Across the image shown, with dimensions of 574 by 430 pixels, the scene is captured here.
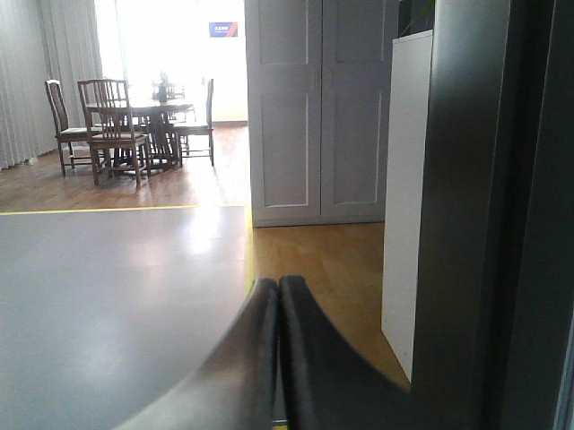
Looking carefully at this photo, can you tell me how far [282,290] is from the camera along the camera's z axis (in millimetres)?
109

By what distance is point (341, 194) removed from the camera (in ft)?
9.408

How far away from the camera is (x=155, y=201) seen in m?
3.642

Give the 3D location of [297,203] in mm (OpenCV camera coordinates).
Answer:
(132, 35, 2886)

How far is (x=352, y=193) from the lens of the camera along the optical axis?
9.400 ft

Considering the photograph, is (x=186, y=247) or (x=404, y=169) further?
(x=186, y=247)

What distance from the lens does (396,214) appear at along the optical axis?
4.799 feet

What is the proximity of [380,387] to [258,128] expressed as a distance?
8.868 feet

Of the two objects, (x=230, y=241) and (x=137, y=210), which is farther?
(x=137, y=210)

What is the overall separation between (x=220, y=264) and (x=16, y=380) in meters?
1.065

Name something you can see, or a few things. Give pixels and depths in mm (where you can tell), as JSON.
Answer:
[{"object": "dark grey panel", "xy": [466, 225]}, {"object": "grey floor", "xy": [108, 296], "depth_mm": 2126}, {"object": "white cabinet", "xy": [314, 107], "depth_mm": 2693}]

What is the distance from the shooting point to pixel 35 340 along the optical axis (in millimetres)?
1813

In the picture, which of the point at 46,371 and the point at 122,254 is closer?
the point at 46,371

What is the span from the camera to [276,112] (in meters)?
2.697

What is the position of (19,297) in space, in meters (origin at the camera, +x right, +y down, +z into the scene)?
(-1.264, 0.486, 2.171)

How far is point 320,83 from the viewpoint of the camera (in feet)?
8.710

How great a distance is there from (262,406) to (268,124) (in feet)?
8.868

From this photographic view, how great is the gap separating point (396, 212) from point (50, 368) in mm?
1376
